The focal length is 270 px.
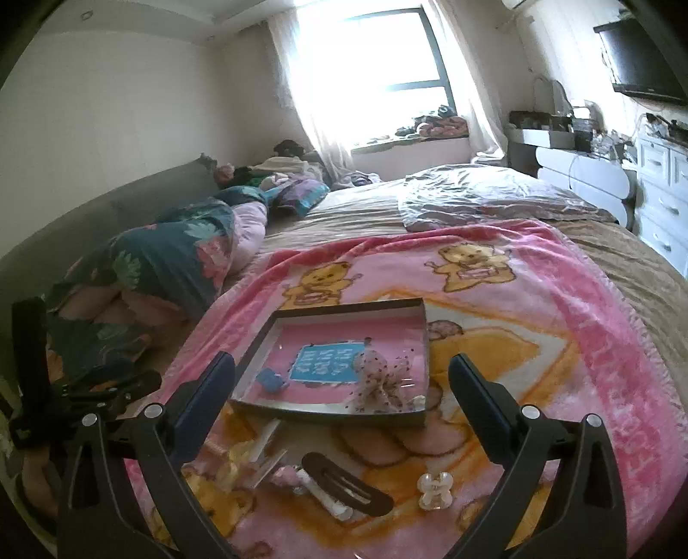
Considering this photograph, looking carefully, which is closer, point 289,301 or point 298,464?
point 298,464

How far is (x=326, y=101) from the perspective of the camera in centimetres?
234.4

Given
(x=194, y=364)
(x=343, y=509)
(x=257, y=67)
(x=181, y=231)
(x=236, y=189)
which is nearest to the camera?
(x=343, y=509)

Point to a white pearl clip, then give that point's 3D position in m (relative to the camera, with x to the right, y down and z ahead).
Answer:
(434,490), at (0.090, 0.201, 0.184)

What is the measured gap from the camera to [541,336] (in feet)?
1.04

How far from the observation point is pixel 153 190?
136.6 centimetres

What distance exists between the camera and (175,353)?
1.878ft

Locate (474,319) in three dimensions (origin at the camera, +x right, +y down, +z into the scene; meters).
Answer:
(0.226, 0.063, 0.407)

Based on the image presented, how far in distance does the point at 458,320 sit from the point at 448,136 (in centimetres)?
263.7

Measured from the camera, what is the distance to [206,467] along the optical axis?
0.27 metres

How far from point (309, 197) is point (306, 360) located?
1198 mm

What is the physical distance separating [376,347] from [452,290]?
0.20 meters

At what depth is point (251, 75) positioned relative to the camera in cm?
221.3

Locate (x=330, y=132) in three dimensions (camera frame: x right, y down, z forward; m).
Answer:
(-0.110, -1.554, 2.425)

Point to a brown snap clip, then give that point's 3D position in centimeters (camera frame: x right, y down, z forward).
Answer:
(346, 483), at (0.5, 19.9, 20.5)

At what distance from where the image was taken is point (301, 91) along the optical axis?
219.3 cm

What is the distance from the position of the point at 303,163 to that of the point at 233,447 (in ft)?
7.77

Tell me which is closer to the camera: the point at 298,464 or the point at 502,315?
the point at 298,464

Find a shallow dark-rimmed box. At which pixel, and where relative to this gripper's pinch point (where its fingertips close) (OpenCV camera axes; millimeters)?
(326, 415), offset (-19, 124, 163)

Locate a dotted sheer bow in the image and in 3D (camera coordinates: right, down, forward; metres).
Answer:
[381,379], at (0.052, 0.127, 0.328)

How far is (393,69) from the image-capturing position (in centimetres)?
242.7
